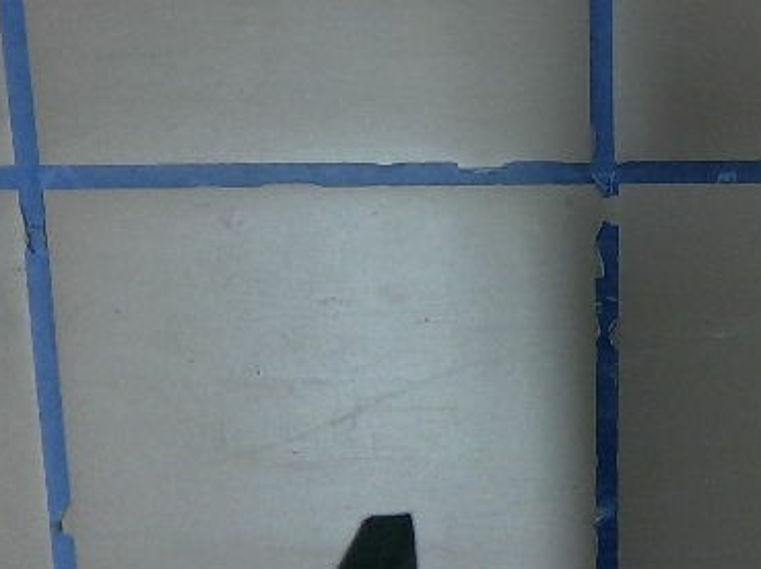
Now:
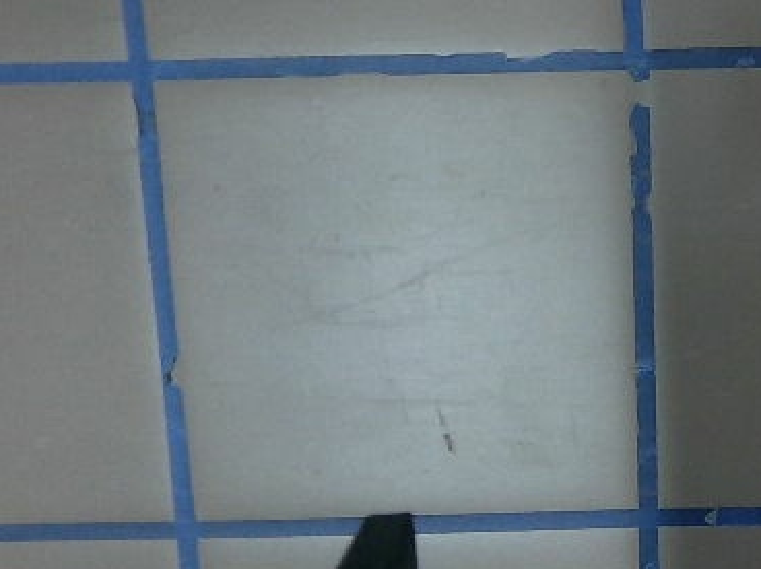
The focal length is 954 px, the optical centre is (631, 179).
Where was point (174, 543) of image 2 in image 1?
out of view
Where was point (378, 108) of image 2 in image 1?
[306, 223]
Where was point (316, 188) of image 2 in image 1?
[233, 313]
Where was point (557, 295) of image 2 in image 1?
[511, 433]
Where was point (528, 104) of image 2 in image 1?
[481, 220]
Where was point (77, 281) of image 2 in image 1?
out of view
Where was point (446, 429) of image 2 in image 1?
out of view
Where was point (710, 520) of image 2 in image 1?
out of view
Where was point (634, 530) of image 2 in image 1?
out of view
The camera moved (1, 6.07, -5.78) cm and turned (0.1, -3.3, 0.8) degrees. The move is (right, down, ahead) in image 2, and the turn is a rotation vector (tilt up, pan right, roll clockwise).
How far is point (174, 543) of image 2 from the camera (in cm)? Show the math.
Same point in image 1: out of view, so can't triangulate
Estimated depth ~ 54.1 cm
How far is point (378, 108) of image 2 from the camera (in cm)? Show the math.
Same point in image 1: (306, 223)
Lens distortion: small
Without the rotation = (306, 223) rotated by (-0.1, 3.3, -0.8) degrees = (367, 228)
Disparity in y = 228 - 108 = 120 px
Pixels from centre = 228 - 179 = 49 px
Depth = (focal length * move down - pixels from centre * move ahead) / disparity = (954 * 6.07 - 49 * (-5.78)) / 120 = (5790.78 - (-283.22)) / 120 = 6074 / 120 = 50.6 cm
